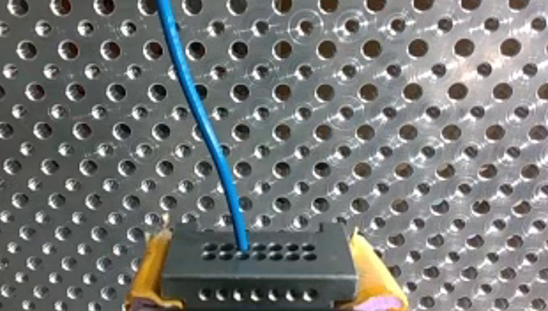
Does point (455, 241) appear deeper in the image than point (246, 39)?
Yes

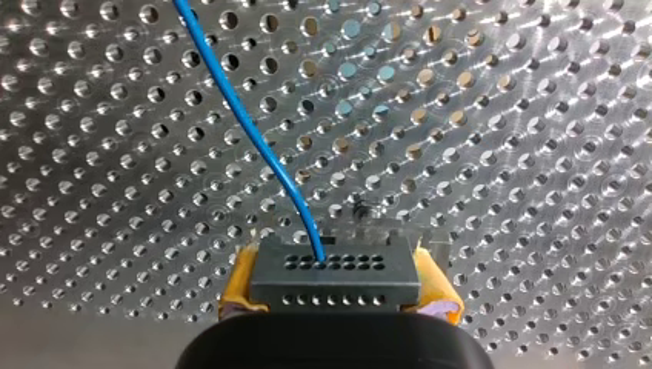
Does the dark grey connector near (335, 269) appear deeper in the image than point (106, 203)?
No

